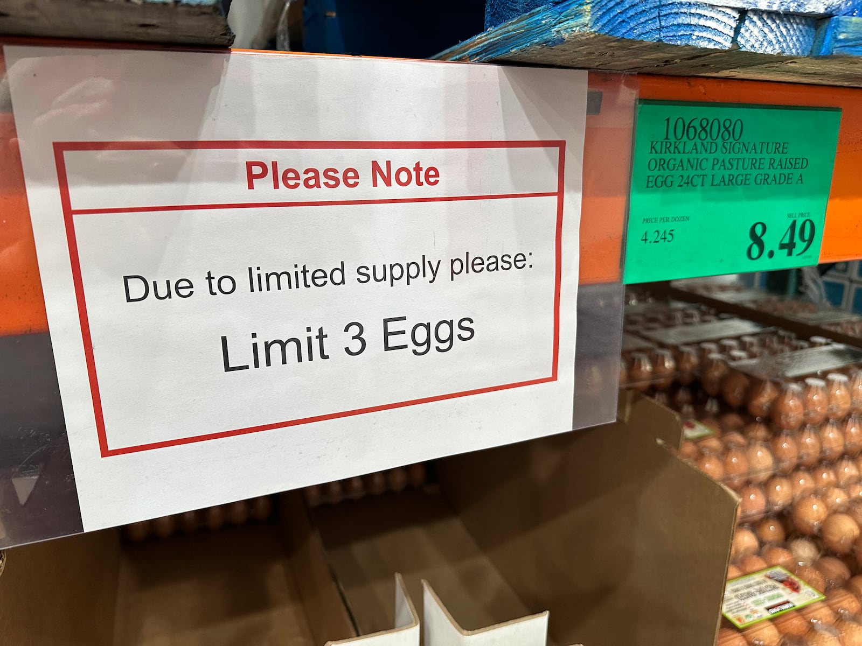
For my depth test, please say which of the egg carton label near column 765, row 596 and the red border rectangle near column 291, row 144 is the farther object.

the egg carton label

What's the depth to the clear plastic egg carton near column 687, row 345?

0.716 m

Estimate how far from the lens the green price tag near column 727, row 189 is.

0.444 m

